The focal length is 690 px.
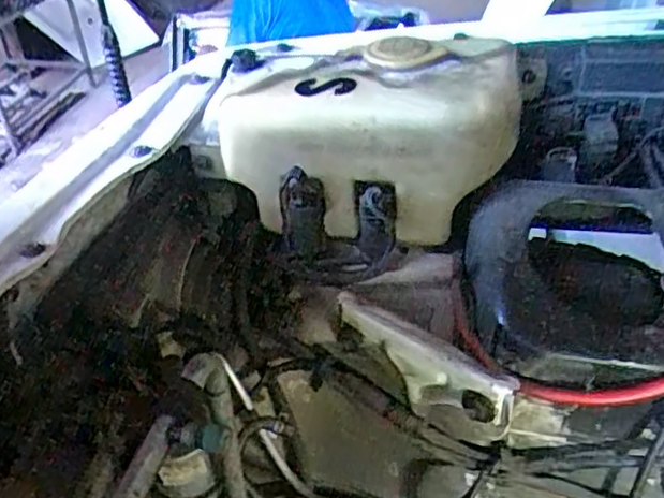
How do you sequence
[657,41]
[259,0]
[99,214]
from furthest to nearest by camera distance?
[259,0] > [99,214] > [657,41]

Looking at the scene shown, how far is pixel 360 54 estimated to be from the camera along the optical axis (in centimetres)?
56.4

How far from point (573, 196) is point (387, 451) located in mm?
275

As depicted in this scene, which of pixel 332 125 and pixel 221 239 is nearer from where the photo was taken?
pixel 332 125

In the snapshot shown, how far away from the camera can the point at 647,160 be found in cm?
58.2

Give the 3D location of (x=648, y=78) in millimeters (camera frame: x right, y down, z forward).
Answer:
(246, -132, 535)

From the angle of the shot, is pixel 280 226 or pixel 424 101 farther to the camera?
pixel 280 226

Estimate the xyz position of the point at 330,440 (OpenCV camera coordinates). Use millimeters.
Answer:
(-1, 180, 647)

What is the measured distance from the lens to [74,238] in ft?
1.73

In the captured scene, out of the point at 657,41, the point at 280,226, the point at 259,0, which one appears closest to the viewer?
the point at 657,41

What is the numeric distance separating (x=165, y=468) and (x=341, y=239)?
9.22 inches

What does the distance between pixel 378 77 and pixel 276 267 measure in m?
0.20

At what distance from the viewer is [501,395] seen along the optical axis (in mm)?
471

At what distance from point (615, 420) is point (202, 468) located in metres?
0.31

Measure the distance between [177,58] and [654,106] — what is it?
2470mm

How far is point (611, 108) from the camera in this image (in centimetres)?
56.6

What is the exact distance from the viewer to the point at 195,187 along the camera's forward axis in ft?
2.05

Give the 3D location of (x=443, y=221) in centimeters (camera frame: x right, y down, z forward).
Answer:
(9.3, -2.3, 57.1)

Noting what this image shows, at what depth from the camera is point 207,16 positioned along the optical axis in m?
2.50

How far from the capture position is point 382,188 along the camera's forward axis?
21.50 inches

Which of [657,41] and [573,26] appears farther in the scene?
[573,26]

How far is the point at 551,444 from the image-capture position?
53.2 centimetres

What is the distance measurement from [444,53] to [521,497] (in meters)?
0.37
